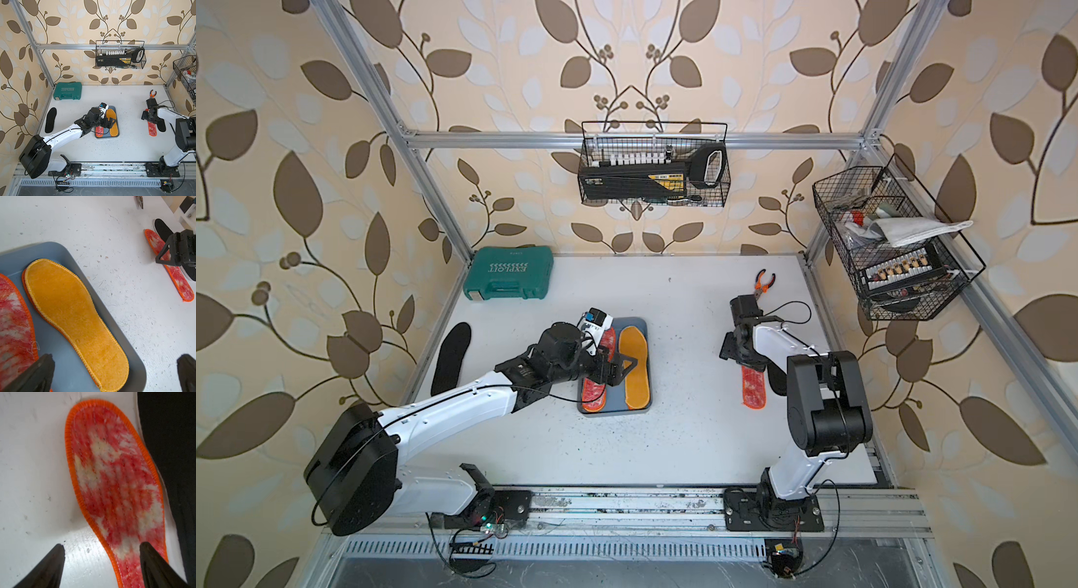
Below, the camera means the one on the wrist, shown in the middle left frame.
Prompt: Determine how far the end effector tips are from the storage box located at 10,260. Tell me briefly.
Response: The storage box located at 10,260 lies roughly 0.208 m from the fingertips.

